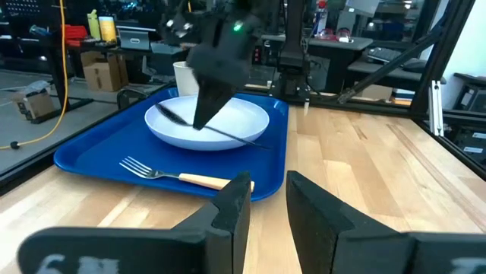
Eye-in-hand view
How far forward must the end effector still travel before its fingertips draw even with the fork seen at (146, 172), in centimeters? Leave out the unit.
23.9
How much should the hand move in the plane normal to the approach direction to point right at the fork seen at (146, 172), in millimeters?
163 to the left / 120 down
